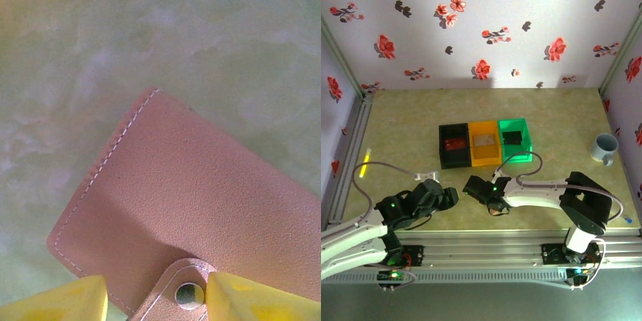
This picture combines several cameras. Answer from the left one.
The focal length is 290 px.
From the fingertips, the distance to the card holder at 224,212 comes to 0.03 metres.
